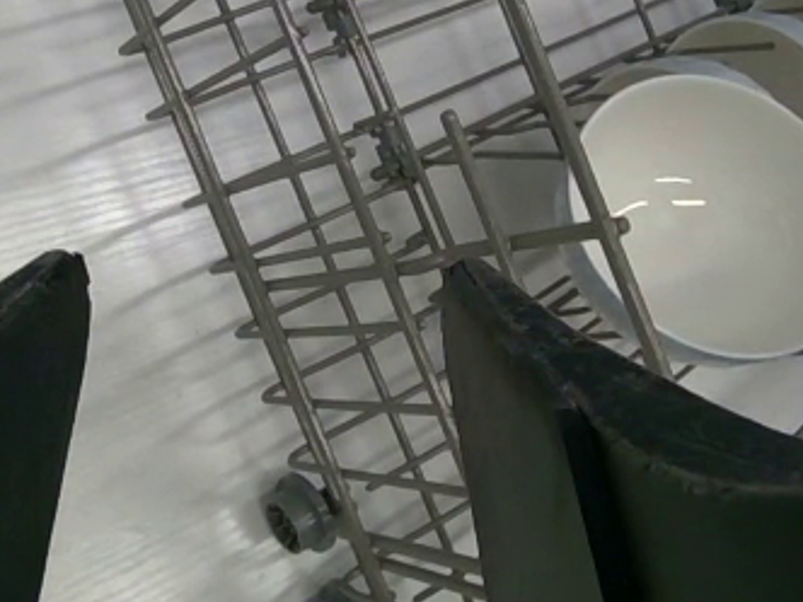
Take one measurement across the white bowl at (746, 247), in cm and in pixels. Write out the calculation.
Actual span ≈ 11.6 cm
Opposite edges: (681, 75), (791, 354)
Apparent span = √((791 − 681)² + (354 − 75)²) = 300 px
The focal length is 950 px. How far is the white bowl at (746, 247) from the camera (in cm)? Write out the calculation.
Distance = focal length × actual span ÷ apparent span = 950 × 11.6 ÷ 300 = 36.7 cm
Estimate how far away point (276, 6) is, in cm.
30.1
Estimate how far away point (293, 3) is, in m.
0.462
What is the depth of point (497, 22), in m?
0.537
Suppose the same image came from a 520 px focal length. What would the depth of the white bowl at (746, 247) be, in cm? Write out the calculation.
Distance = focal length × actual span ÷ apparent span = 520 × 11.6 ÷ 300 = 20.1 cm
